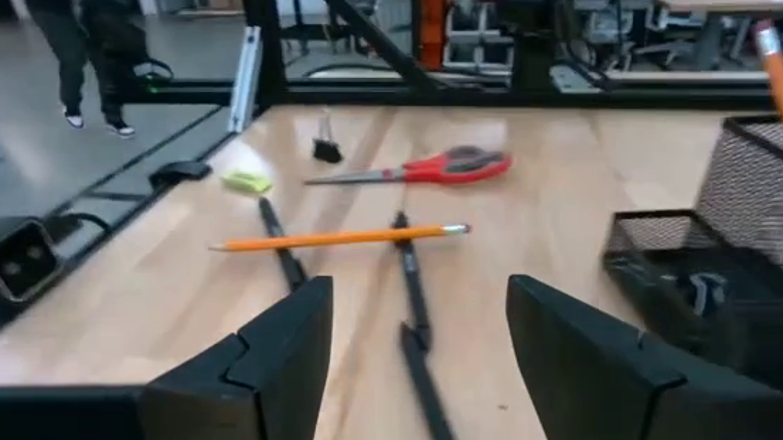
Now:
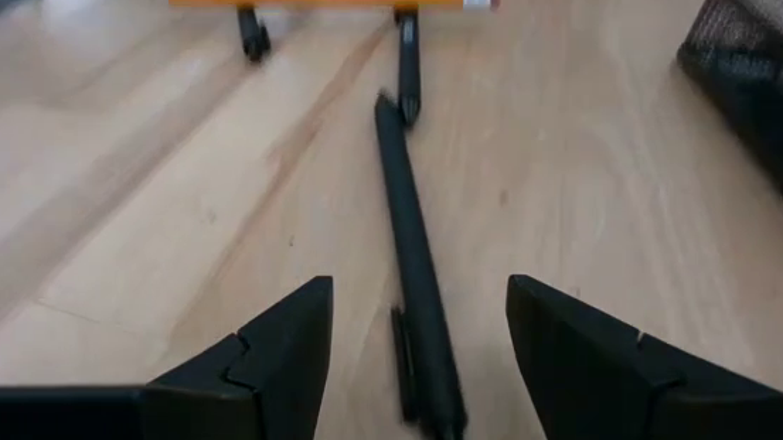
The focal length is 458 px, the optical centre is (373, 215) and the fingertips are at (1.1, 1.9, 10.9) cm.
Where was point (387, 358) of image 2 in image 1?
out of view
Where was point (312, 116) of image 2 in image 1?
[354, 346]
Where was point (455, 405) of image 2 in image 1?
out of view
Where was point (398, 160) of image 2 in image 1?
[423, 376]
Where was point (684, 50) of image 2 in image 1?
[604, 258]
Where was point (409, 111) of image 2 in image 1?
[425, 339]
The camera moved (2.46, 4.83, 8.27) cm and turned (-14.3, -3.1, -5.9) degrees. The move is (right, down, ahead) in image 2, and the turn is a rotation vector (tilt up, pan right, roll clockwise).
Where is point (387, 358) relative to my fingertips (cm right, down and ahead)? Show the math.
In image 1: out of view, so can't triangulate
Depth by eye ≈ 11.3 cm
Right of the camera = (x - centre x) · depth / focal length = (387 - 373) · 11.3 / 458 = 0.3 cm
Down from the camera = (y - centre y) · depth / focal length = (358 - 215) · 11.3 / 458 = 3.5 cm
Offset = (right, down, depth) - fingertips = (0.3, 3.5, 11.3) - (1.1, 1.9, 10.9) = (-0.8, 1.6, 0.4) cm
Between the fingers? maybe
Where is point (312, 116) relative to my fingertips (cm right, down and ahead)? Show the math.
In image 1: (354, 346)
Lens distortion: small
Without the rotation = (354, 346) rotated by (14.3, 3.1, 5.9) degrees = (372, 227)
Parallax in y = 227 - 116 = 111 px
Pixels from centre = 227 - 215 = 12 px
Depth = (focal length · move down - pixels from centre · move ahead) / parallax = (458 · 4.83 - 12 · 8.27) / 111 = (2212.14 - 99.24) / 111 = 2112.9 / 111 = 19.0 cm
Right of the camera = (x - centre x) · depth / focal length = (312 - 373) · 19.0 / 458 = -2.5 cm
Down from the camera = (y - centre y) · depth / focal length = (116 - 215) · 19.0 / 458 = -4.1 cm
Offset = (right, down, depth) - fingertips = (-2.5, -4.1, 19.0) - (1.1, 1.9, 10.9) = (-3.6, -6.0, 8.1) cm
Between the fingers? no
